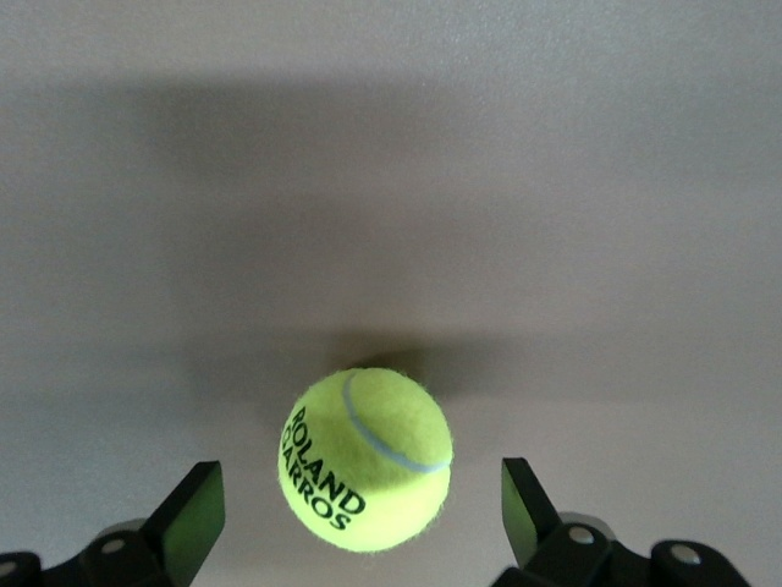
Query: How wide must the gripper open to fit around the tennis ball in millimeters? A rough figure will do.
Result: Looks like 63 mm.
